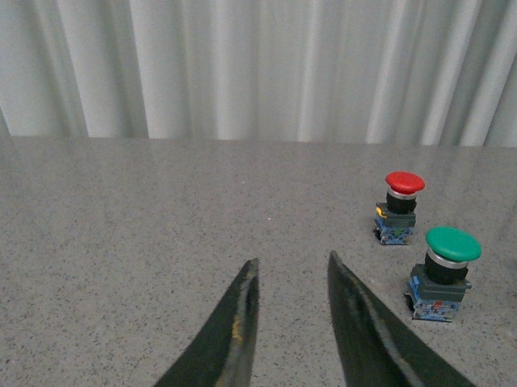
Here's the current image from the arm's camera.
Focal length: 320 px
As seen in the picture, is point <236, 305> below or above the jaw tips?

below

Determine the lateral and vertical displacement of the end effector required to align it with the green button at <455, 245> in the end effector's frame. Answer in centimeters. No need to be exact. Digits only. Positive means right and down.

(14, 9)

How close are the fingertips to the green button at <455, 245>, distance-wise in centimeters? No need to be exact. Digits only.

20

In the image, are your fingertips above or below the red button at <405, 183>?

below

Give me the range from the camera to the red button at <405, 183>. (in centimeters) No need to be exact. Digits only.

33

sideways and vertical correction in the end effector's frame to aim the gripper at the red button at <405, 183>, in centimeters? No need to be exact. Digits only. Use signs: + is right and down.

(14, 8)

